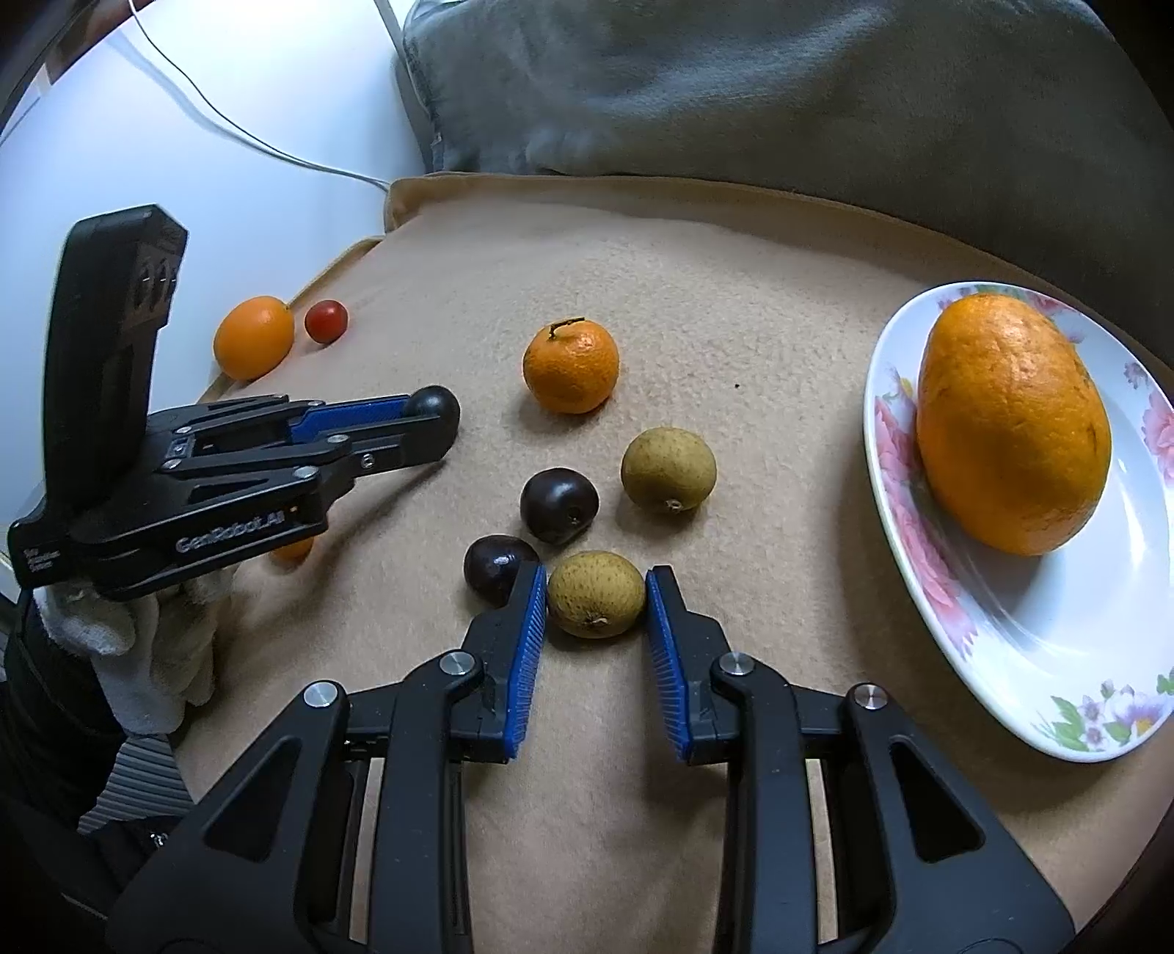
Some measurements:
range the tan longan at x=596, y=593 to the stemmed mandarin at x=571, y=365: 8cm
the stemmed mandarin at x=571, y=365 physical width: 4cm
deeper of the tan longan at x=596, y=593 and the stemmed mandarin at x=571, y=365: the stemmed mandarin
